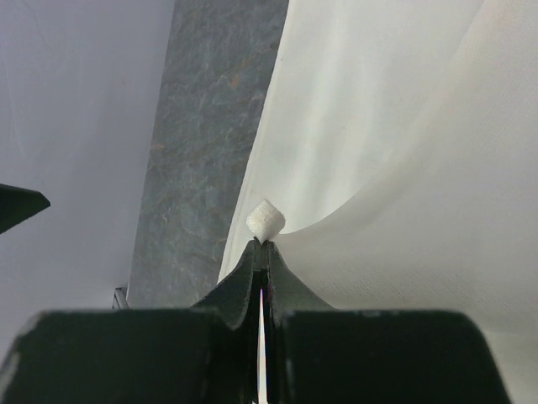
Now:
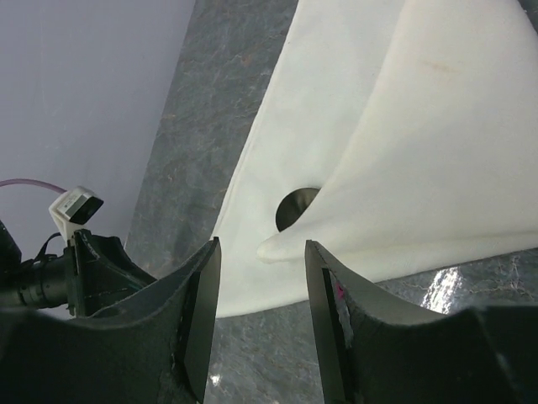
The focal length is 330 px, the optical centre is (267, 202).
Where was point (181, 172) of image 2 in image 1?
[176, 213]
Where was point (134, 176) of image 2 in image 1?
[131, 211]
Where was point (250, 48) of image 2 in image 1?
[237, 66]
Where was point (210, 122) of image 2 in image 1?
[201, 156]
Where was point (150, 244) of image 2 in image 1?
[152, 292]
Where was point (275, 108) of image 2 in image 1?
[273, 142]
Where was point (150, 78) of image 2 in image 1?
[134, 105]
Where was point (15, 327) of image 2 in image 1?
on the gripper
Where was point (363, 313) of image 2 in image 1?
on the gripper
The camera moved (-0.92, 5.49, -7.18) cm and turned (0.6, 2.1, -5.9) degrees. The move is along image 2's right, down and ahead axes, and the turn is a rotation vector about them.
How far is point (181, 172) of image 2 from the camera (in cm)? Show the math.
Match in image 1: (176, 213)
Lens distortion: small
With the camera's turn undone = (176, 213) rotated by (-0.6, -2.1, 5.9) degrees = (162, 206)
Shift in y = 206 - 172 = 34 px
Pixels from centre = 206 - 202 = 4 px
Depth = (focal length × move down - pixels from centre × move ahead) / shift = (330 × 5.49 - 4 × (-7.18)) / 34 = (1811.7 - (-28.72)) / 34 = 1840.42 / 34 = 54.1 cm
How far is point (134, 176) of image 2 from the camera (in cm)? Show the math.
Match in image 1: (131, 211)
Lens distortion: small
With the camera's turn undone = (131, 211) rotated by (-0.6, -2.1, 5.9) degrees = (116, 200)
Shift in y = 200 - 176 = 24 px
Pixels from centre = 200 - 202 = -2 px
Depth = (focal length × move down - pixels from centre × move ahead) / shift = (330 × 5.49 - (-2) × (-7.18)) / 24 = (1811.7 - 14.36) / 24 = 1797.34 / 24 = 74.9 cm
